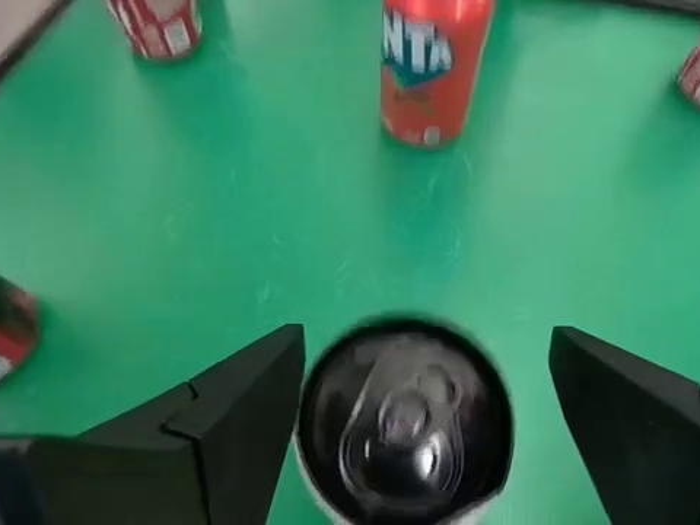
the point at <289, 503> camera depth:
9.3 in
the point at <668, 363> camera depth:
10.6 in
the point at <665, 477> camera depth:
2.6 in
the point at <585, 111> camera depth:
14.4 in
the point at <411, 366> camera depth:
4.5 in
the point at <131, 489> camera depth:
1.9 in
